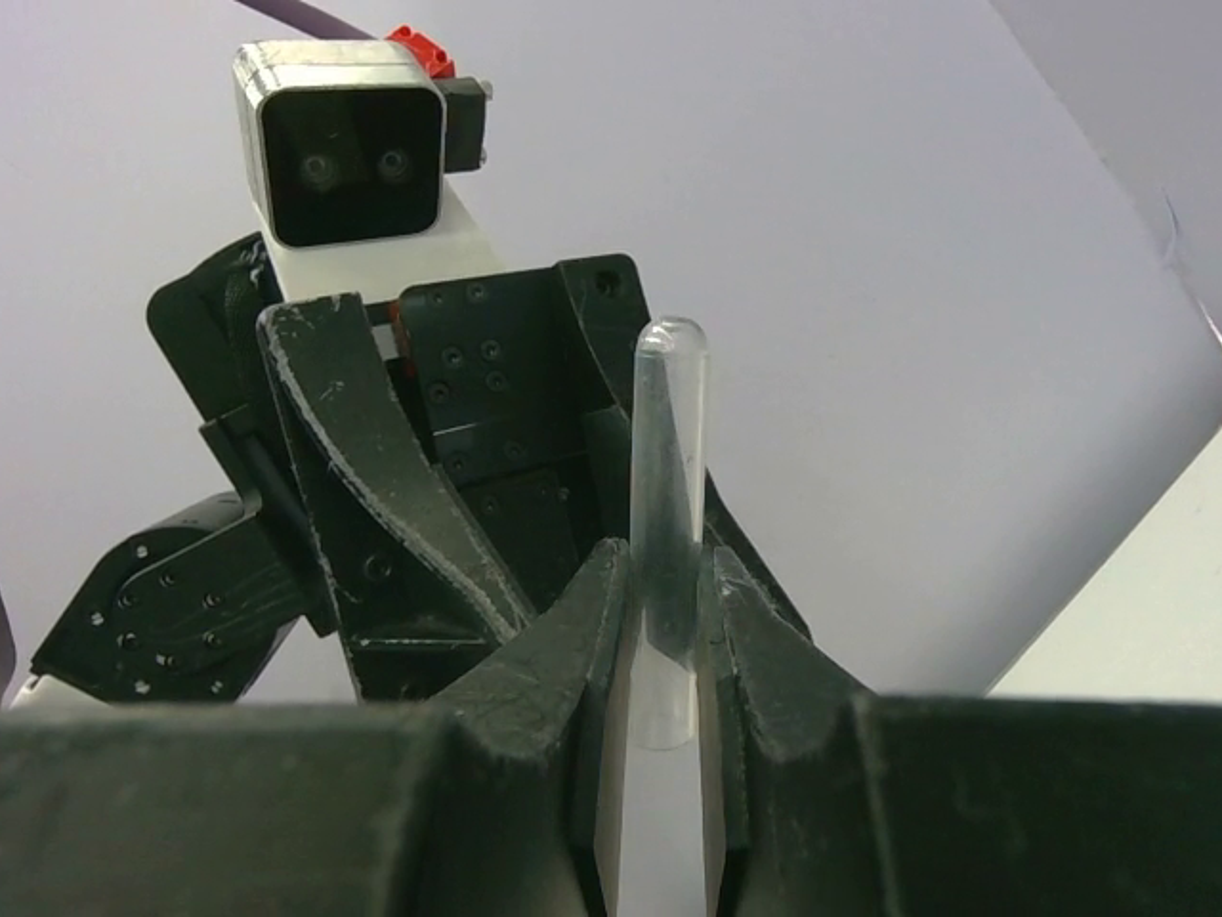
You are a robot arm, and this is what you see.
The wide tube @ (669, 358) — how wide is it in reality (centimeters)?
roughly 1.1cm
